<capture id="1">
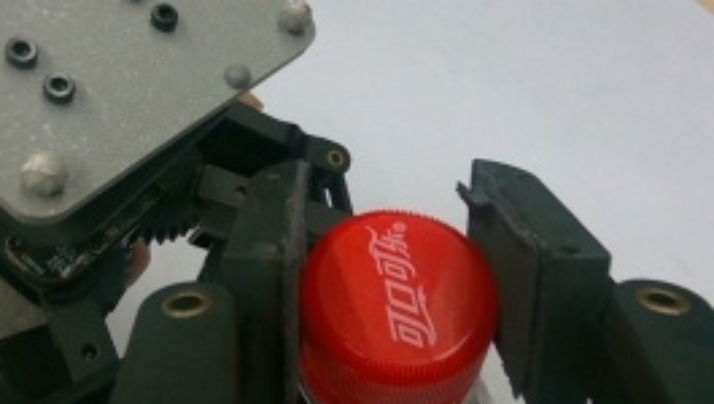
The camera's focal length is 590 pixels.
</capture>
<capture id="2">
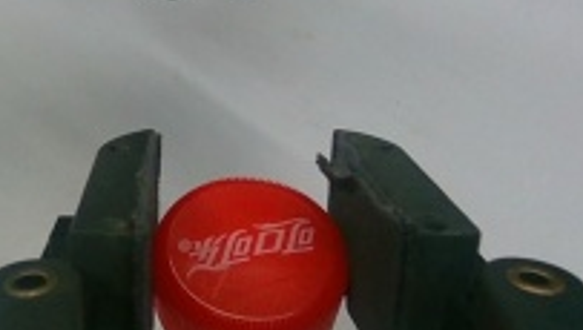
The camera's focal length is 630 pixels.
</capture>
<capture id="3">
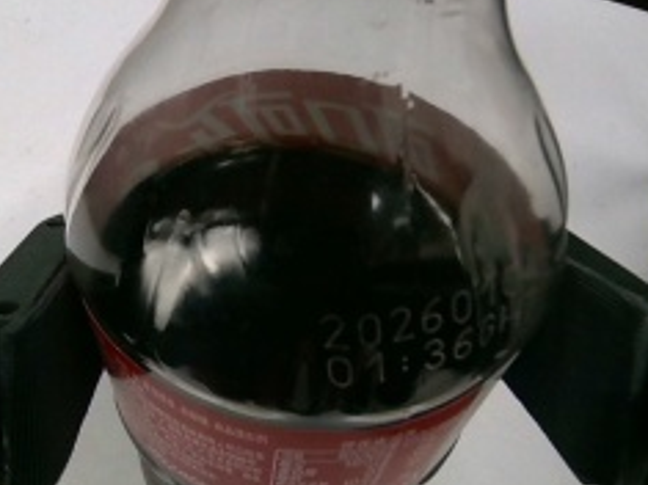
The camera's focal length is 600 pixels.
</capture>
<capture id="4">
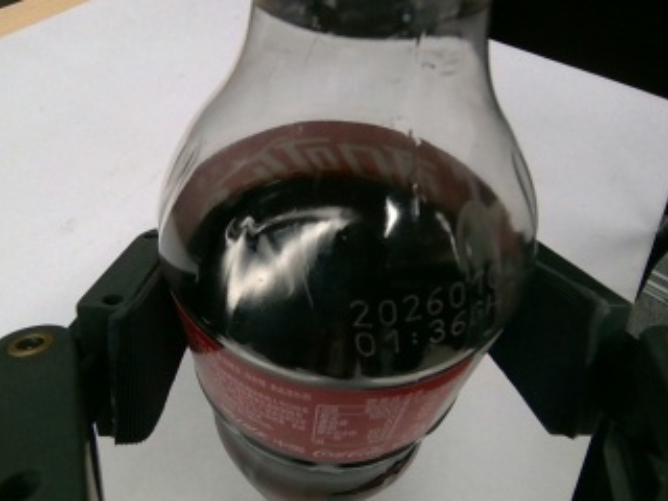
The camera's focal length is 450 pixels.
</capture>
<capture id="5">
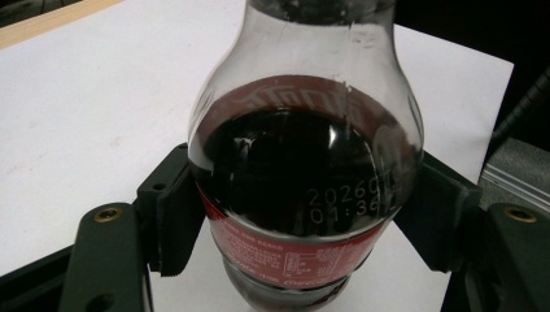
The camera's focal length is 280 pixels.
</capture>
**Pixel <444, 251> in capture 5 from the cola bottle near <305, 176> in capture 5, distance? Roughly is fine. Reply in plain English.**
approx 2 inches

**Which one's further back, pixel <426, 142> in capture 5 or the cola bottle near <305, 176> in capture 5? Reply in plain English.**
pixel <426, 142> in capture 5

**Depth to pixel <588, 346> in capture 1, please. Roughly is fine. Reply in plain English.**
It's 3 inches away.

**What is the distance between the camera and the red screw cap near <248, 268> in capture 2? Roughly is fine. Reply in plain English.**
I'd say 3 inches.

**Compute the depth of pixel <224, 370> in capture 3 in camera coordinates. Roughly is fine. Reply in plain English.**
3 inches, roughly.

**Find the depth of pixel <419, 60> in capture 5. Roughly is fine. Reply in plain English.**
It's roughly 14 inches from the lens.

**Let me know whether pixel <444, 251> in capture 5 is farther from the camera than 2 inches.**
yes

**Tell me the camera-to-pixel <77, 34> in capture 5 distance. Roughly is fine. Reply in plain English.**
About 14 inches.

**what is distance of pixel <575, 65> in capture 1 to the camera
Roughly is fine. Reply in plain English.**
That's 17 inches.

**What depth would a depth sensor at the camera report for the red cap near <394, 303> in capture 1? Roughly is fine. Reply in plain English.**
Around 4 inches.

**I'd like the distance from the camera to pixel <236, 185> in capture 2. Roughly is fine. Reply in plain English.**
4 inches or so.

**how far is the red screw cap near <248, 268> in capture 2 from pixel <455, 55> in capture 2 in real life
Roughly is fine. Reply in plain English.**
Around 10 inches.

